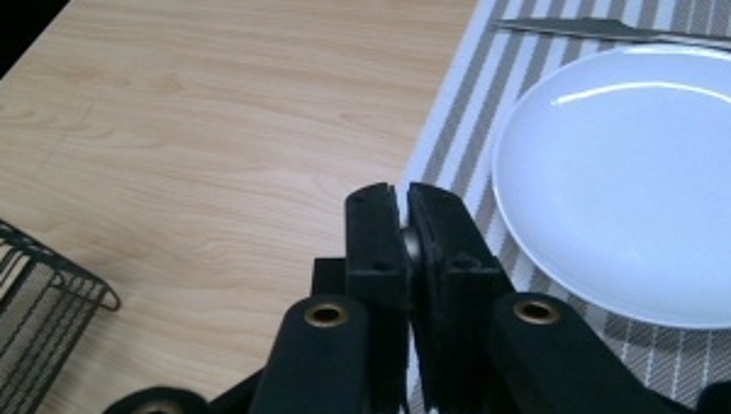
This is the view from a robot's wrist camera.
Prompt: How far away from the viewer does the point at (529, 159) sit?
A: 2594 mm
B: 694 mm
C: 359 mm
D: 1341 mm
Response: C

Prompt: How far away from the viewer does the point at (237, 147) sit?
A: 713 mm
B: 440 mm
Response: B

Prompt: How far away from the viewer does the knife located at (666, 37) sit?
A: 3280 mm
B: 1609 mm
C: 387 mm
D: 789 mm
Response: C

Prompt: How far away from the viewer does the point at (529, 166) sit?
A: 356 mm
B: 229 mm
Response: A

